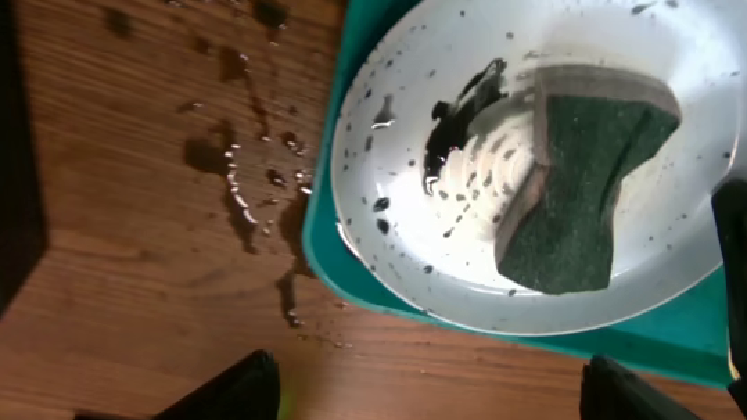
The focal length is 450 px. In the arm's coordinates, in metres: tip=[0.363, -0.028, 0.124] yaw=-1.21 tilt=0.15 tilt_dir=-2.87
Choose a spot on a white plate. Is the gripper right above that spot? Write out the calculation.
White plate: pixel (538, 14)
Where the gripper would land: (434, 133)
Offset right in the picture ≈ 0.037 m
Offset up in the picture ≈ 0.049 m
Picture right, in the arm's axes = (cos(yaw), sin(yaw)) = (cos(-1.21), sin(-1.21)) = (0.353, -0.936)
Picture up, in the arm's axes = (-sin(yaw), cos(yaw)) = (0.936, 0.353)
Move = offset right × picture right + offset up × picture up = 0.037 × (0.353, -0.936) + 0.049 × (0.936, 0.353) = (0.059, -0.017) m
Target = tip + move = (0.363, -0.028) + (0.059, -0.017) = (0.422, -0.045) m
Length of the move = √(0.059² + (-0.017)²) = 0.061 m
Lined up (within 0.02 m)? 0.061 ≥ 0.02, so no
